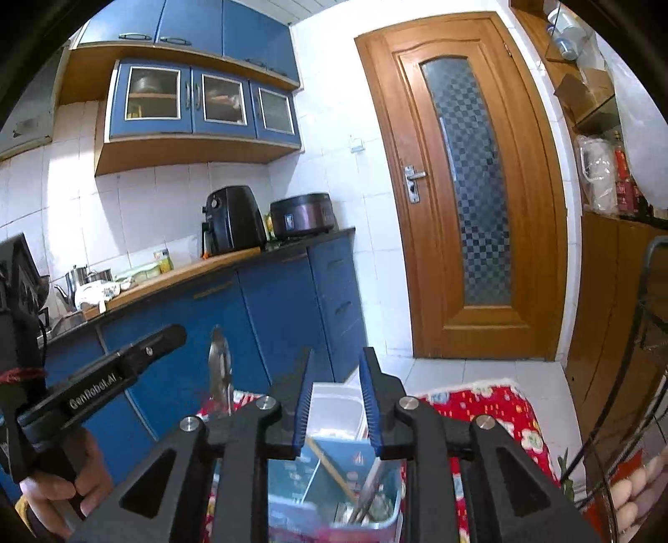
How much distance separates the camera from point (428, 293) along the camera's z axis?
4.144 feet

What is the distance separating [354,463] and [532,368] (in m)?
1.351

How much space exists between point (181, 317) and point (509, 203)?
133.9 cm

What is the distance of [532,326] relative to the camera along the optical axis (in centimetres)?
101.6

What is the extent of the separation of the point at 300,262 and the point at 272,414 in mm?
982

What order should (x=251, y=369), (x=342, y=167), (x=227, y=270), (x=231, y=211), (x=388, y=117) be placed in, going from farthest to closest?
(x=342, y=167), (x=388, y=117), (x=231, y=211), (x=251, y=369), (x=227, y=270)

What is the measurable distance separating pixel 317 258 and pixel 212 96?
926mm

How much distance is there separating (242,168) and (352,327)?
3.771ft

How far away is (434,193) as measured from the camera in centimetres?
108.5

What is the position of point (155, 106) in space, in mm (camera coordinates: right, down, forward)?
(-673, -690, 591)

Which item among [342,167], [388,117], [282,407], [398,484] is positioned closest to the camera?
[282,407]

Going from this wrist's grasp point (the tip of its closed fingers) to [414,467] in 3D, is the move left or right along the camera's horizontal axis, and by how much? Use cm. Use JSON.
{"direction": "right", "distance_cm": 1.8}

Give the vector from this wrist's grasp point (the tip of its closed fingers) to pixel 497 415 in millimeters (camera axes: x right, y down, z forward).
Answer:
(229, 141, 148)

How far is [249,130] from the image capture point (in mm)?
1001

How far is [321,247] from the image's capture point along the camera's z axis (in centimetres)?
115.9

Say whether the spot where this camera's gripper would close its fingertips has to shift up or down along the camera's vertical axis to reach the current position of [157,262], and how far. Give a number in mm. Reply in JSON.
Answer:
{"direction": "up", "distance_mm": 153}

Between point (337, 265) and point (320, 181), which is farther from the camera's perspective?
point (320, 181)

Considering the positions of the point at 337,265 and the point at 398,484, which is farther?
the point at 337,265

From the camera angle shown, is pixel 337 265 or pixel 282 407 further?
pixel 337 265

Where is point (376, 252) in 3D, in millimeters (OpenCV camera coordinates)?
(227, -203, 1364)

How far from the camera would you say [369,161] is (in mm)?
1204

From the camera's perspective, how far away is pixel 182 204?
104.1 cm

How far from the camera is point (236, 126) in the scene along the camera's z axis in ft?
3.055

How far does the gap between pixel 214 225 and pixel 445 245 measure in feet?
3.428

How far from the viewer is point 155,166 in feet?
2.911

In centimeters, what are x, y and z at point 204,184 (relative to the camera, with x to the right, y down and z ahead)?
(-68.5, -55.6, 114.3)

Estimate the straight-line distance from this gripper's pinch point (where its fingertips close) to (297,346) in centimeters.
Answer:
91.6
